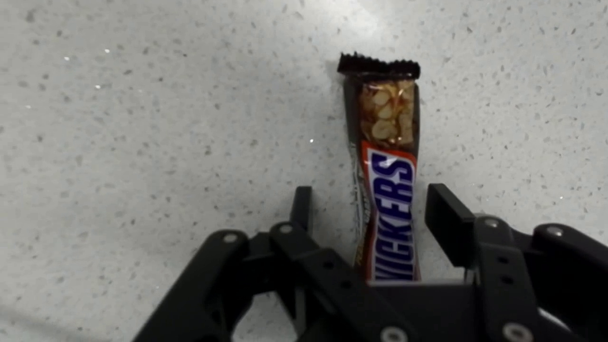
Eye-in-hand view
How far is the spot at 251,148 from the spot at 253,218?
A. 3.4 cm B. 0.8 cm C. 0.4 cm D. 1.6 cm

A

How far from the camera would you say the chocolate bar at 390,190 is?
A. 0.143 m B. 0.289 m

A

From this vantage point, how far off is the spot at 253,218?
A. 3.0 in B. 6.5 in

B

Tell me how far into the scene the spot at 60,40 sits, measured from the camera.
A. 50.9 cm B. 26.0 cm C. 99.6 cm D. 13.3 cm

D

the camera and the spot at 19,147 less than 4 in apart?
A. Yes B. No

B

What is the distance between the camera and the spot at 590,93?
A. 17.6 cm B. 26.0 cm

A

